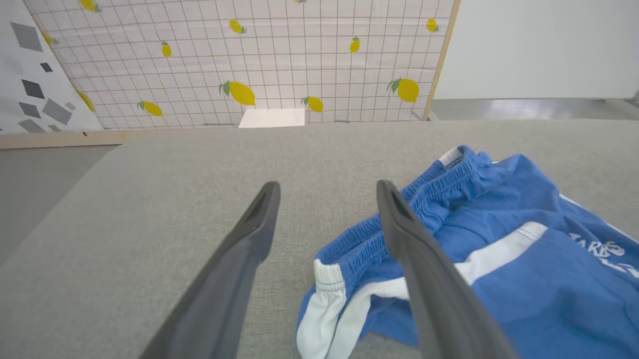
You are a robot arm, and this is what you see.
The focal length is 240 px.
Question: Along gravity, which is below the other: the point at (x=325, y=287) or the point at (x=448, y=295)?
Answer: point at (x=325, y=287)

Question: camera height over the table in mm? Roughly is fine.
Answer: 204

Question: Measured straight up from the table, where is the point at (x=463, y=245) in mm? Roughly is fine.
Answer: 24

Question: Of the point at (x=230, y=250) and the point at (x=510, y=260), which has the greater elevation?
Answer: point at (x=230, y=250)

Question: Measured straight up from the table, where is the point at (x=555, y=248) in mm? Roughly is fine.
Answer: 29

